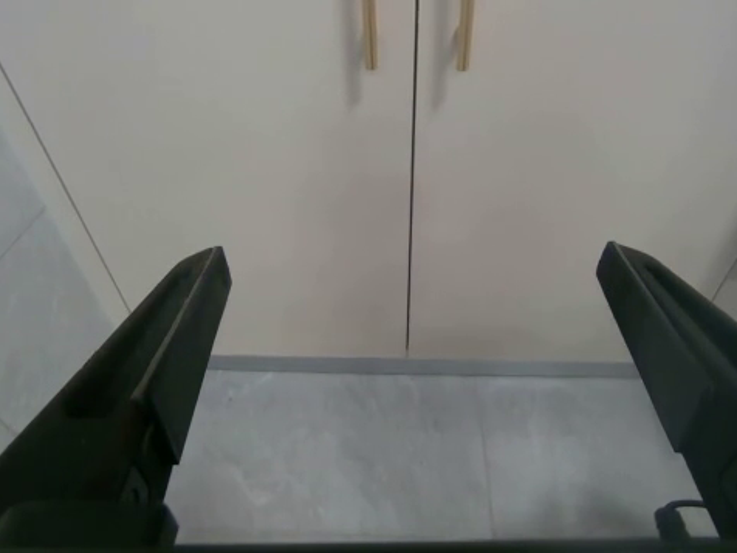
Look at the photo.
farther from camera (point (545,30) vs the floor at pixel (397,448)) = floor at pixel (397,448)
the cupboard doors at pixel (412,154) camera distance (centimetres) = 52.8
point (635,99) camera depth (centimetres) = 46.7
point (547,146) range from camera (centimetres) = 50.8
